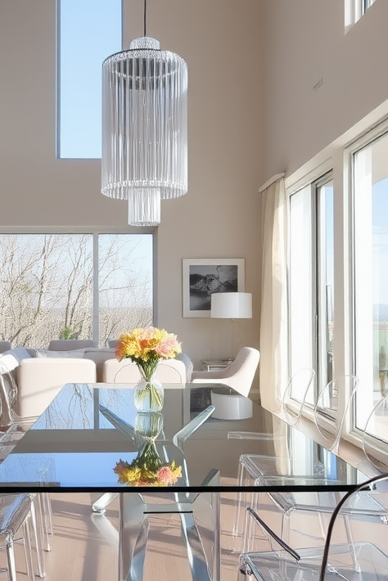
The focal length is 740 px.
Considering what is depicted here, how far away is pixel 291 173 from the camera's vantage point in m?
7.81

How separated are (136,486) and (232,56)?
8.37 metres

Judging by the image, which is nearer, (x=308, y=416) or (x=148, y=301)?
(x=308, y=416)

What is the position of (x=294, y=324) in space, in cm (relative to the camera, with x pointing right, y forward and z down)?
(107, 813, 36)

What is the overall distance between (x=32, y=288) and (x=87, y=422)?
722 centimetres

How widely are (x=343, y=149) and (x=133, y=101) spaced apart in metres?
1.91

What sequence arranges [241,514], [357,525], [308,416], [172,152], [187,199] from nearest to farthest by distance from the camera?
1. [357,525]
2. [241,514]
3. [172,152]
4. [308,416]
5. [187,199]

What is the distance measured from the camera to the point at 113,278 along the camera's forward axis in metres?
9.70

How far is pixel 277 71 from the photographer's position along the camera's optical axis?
8.47 m

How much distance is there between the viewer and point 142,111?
16.8ft

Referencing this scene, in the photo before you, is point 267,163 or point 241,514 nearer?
point 241,514

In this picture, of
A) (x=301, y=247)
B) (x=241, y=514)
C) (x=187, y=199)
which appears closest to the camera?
(x=241, y=514)

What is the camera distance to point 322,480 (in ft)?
6.26

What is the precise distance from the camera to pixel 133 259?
9.71 meters

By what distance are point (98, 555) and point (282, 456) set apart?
1.39m

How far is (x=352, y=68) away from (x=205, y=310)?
445cm

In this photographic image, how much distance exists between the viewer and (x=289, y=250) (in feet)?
27.1

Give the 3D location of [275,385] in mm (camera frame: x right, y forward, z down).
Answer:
(880, 8216, 1028)

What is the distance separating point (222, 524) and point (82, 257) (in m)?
6.40

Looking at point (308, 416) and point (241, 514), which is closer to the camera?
point (241, 514)

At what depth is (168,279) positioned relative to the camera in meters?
9.38

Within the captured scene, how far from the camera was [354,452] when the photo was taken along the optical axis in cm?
552

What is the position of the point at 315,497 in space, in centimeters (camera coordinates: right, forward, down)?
(43, 268, 73)
